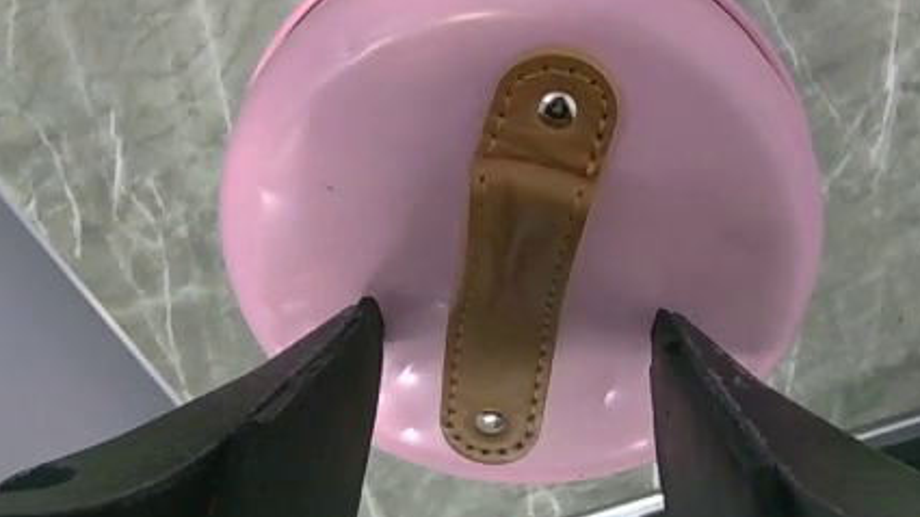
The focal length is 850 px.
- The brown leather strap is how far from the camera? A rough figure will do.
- 13 cm
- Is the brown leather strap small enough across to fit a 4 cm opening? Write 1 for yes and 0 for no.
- 1
